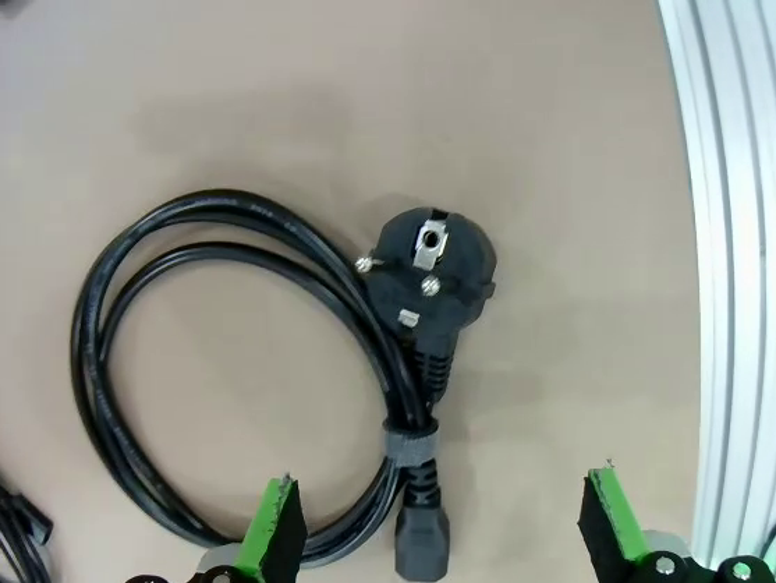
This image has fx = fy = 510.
Ignore everything else; how wide is the blocky rectangular connector?
2.1 cm
distance camera the matte tan worktop
15.7 cm
